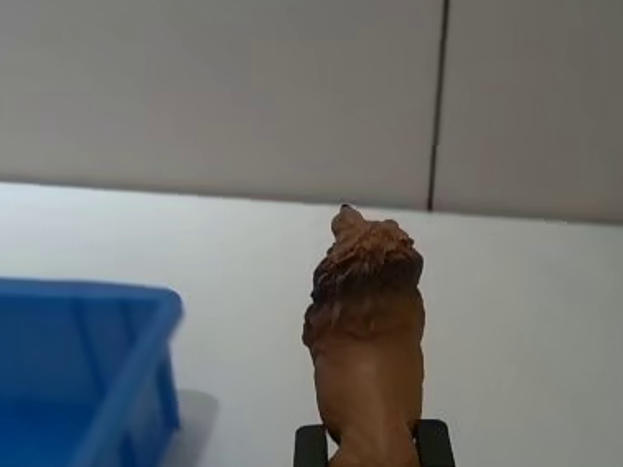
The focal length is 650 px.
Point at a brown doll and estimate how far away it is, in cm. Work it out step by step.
Location: (365, 345)
Opposite edges: (315, 391), (422, 391)
Size in the image = 422 - 315 = 107 px
True size: about 2.8 cm
Distance = focal length * true size / size in the image = 650 * 2.8 / 107 = 17.0 cm
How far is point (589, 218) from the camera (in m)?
0.53
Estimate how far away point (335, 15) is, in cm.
47.3
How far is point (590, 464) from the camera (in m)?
0.32
